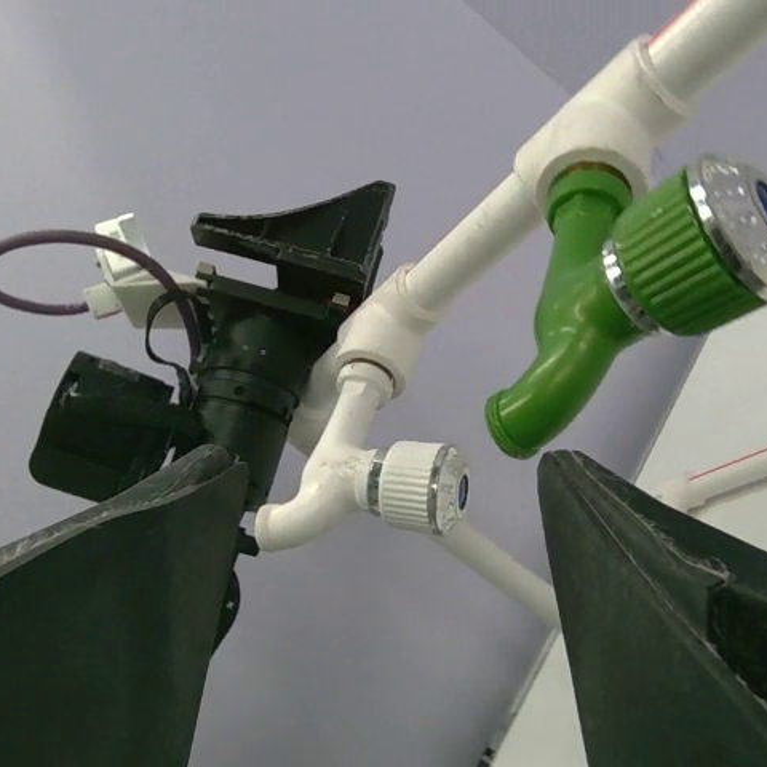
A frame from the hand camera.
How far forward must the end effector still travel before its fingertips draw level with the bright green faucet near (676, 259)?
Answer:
About 1.5 inches.
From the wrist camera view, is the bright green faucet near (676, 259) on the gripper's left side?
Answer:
no
